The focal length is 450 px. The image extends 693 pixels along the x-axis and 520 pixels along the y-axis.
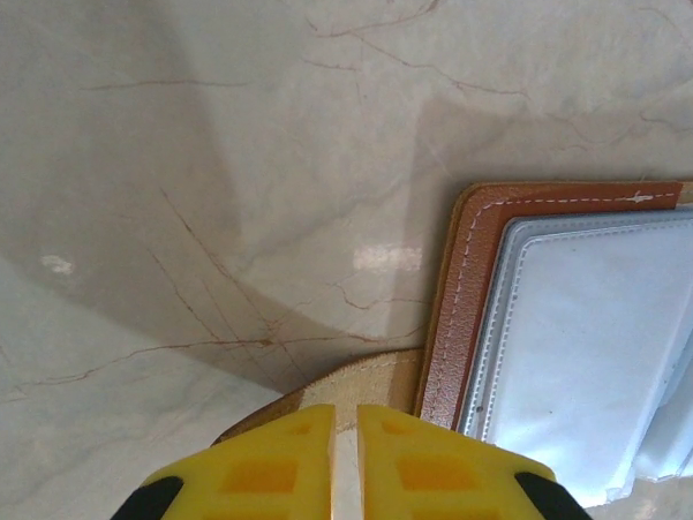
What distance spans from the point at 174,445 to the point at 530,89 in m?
0.107

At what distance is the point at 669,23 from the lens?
0.291 feet

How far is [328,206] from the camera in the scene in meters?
0.086

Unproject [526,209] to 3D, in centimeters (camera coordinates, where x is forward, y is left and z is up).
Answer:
(9.3, -3.7, 1.0)

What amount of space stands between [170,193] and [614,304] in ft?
0.325

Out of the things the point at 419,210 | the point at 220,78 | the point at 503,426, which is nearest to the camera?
the point at 220,78

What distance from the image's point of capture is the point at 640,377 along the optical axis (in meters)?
0.119

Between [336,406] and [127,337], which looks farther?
[336,406]

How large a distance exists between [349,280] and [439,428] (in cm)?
3.4

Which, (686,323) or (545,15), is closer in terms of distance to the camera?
(545,15)

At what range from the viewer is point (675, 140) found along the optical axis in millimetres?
103

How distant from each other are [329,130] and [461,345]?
0.057 meters

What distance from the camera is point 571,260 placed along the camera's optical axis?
0.097 metres

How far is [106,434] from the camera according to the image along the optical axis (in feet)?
0.312

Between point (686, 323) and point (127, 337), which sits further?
point (686, 323)

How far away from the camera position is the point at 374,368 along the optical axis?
0.107m

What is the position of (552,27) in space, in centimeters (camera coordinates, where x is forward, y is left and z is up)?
(8.2, -3.8, 4.3)

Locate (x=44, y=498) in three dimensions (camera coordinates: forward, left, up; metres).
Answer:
(0.098, 0.066, -0.052)

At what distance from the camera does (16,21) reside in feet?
0.198

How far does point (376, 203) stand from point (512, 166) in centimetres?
3.0

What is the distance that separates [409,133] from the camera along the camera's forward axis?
84 millimetres

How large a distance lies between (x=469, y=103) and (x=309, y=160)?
32mm

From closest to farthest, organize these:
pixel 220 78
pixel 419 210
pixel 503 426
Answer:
pixel 220 78, pixel 419 210, pixel 503 426
